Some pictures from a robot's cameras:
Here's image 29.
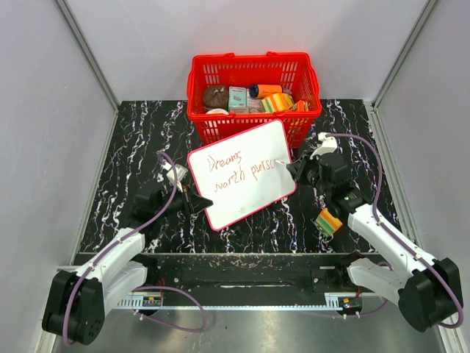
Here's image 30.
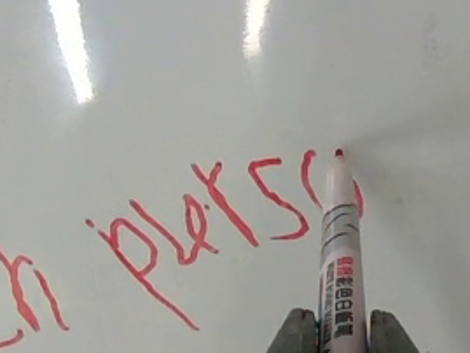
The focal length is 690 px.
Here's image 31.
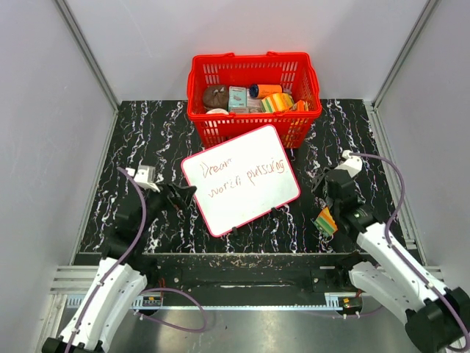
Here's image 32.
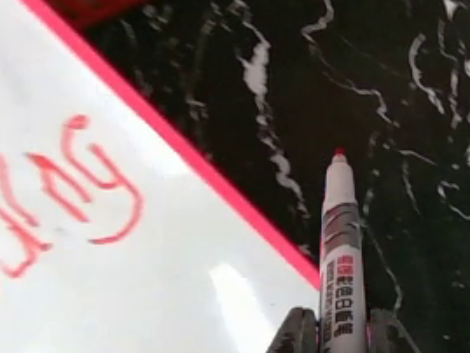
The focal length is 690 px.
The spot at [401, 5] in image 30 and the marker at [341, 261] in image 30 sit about 88 mm from each other.
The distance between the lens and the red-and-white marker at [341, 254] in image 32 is 156 mm.
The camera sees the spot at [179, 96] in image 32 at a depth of 377 mm.
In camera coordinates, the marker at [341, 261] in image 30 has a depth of 155 mm.
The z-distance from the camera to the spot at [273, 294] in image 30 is 251 mm.
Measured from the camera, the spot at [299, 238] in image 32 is 319 mm away.
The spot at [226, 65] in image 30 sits 219 mm from the camera.
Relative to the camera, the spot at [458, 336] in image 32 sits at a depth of 271 mm.
